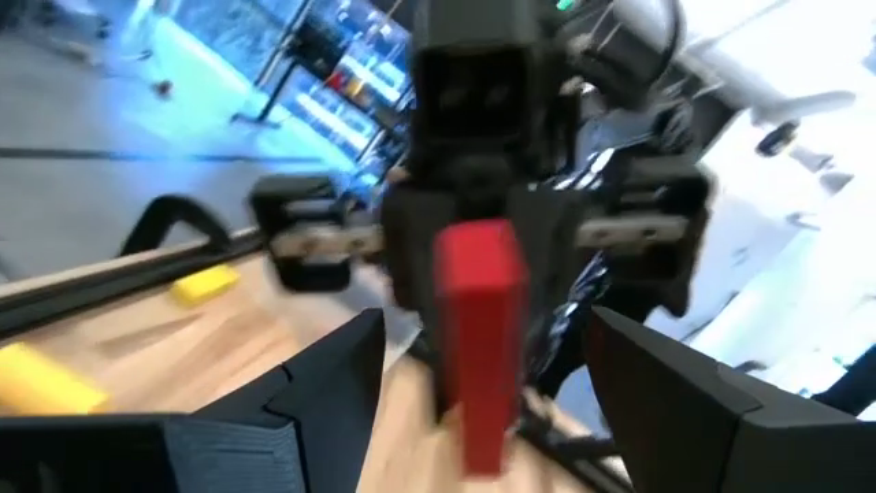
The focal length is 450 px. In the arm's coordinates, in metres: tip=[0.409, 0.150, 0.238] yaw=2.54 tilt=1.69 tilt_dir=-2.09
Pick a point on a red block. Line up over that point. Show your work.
Red block: pixel (479, 258)
Where the gripper would land: (464, 353)
Offset right in the picture: about -0.011 m, ignoring height (the point only appears right of the landing spot because of the viewpoint)
Offset up in the picture: about -0.003 m
Picture right, in the arm's axes = (cos(yaw), sin(yaw)) = (cos(2.54), sin(2.54)) = (-0.824, 0.566)
Picture up, in the arm's axes = (-sin(yaw), cos(yaw)) = (-0.566, -0.824)
Move = offset right * picture right + offset up * picture up = -0.011 * (-0.824, 0.566) + (-0.003) * (-0.566, -0.824) = (0.011, -0.004) m
Target = tip + move = (0.409, 0.150) + (0.011, -0.004) = (0.420, 0.146) m
Distance to move = sqrt(0.011^2 + (-0.004)^2) = 0.012 m
Lined up to begin with (within 0.02 m)? 0.012 < 0.02, so yes
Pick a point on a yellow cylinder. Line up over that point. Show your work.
Yellow cylinder: pixel (44, 390)
Where the gripper would land: (464, 353)
Offset right in the picture: about -0.140 m
Offset up in the picture: about 0.123 m, ignoring height (the point only appears below the landing spot because of the viewpoint)
Picture right, in the arm's axes = (cos(yaw), sin(yaw)) = (cos(2.54), sin(2.54)) = (-0.824, 0.566)
Picture up, in the arm's axes = (-sin(yaw), cos(yaw)) = (-0.566, -0.824)
Move = offset right * picture right + offset up * picture up = -0.140 * (-0.824, 0.566) + 0.123 * (-0.566, -0.824) = (0.046, -0.181) m
Target = tip + move = (0.409, 0.150) + (0.046, -0.181) = (0.455, -0.031) m
Distance to move = sqrt(0.046^2 + (-0.181)^2) = 0.187 m
Lined up to begin with (within 0.02 m)? 0.187 >= 0.02, so no
